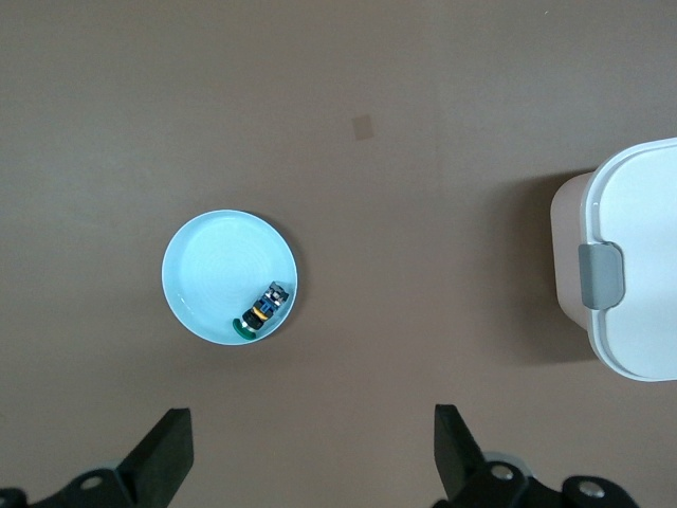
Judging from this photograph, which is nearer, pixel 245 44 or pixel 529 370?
pixel 245 44

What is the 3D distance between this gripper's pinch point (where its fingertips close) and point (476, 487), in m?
0.08

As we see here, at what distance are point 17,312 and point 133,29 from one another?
17.01 inches

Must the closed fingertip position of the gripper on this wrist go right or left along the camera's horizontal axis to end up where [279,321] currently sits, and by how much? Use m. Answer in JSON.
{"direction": "left", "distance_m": 0.073}

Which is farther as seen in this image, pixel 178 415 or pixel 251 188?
pixel 251 188

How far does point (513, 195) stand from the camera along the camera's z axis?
1.754 ft

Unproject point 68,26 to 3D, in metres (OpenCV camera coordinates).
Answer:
(-0.359, -0.304, 0.534)

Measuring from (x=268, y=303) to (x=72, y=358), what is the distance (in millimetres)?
319

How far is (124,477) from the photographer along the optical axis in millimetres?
110

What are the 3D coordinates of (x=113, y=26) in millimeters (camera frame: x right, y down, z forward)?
(-298, -303, 531)

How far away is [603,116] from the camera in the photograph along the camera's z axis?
51.6 cm

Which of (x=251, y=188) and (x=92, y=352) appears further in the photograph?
(x=92, y=352)

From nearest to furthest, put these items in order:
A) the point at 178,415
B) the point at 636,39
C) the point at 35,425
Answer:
the point at 178,415 → the point at 636,39 → the point at 35,425

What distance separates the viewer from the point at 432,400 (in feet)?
1.90

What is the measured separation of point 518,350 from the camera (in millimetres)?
563

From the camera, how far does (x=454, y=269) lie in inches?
21.72

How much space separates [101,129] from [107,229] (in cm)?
13.4

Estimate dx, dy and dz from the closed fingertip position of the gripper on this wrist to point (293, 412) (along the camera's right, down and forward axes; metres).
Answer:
(-0.059, 0.159, 0.426)

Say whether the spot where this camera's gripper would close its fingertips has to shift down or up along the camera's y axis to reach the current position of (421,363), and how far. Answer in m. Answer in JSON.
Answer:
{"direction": "down", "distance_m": 0.084}

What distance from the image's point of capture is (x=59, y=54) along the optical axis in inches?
21.22

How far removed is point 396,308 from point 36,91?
567mm

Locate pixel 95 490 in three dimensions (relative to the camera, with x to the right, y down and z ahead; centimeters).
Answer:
(-6.0, 5.7, 9.9)

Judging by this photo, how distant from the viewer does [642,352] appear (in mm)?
398

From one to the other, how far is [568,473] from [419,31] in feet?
2.10

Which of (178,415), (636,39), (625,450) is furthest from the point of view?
(625,450)

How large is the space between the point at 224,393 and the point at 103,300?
0.719 ft

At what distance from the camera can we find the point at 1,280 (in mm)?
585
